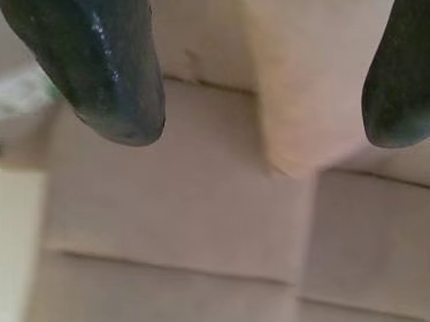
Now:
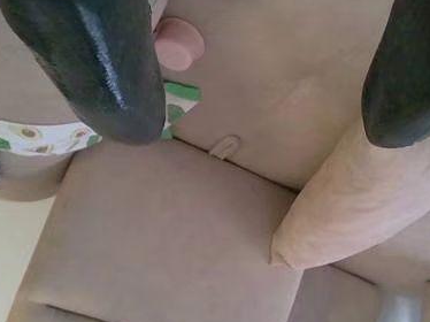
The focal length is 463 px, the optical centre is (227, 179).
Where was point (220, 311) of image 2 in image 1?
[227, 233]
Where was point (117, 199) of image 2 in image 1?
[100, 143]
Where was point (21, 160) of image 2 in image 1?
[1, 125]
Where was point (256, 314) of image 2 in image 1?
[268, 231]
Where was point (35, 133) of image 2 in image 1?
out of view
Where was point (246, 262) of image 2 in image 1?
[244, 181]
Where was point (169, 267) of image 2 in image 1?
[165, 198]
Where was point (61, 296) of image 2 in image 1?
[72, 241]
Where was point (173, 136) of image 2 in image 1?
hidden
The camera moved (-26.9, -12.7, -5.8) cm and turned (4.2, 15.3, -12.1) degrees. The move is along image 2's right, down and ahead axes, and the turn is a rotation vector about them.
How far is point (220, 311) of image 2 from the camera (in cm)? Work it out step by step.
In image 1: (227, 233)
Lens distortion: small
Without the rotation = (227, 233) rotated by (-4.2, -15.3, 12.1) degrees = (85, 256)
Disparity in x = 85 - 220 = -135 px
Pixels from centre = 85 - 227 = -142 px
Depth = (focal length × move right - pixels from centre × move ahead) / disparity = (463 × (-26.9) - (-142) × (-5.8)) / (-135) = (-12454.7 - 823.6) / (-135) = -13278.3 / (-135) = 98.4 cm
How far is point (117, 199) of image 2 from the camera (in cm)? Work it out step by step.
In image 1: (100, 143)
Lens distortion: small
Without the rotation = (100, 143) rotated by (-4.2, -15.3, 12.1) degrees = (-37, 132)
Disparity in x = -37 - 117 = -154 px
Pixels from centre = -37 - 227 = -264 px
Depth = (focal length × move right - pixels from centre × move ahead) / disparity = (463 × (-26.9) - (-264) × (-5.8)) / (-154) = (-12454.7 - 1531.2) / (-154) = -13985.9 / (-154) = 90.8 cm
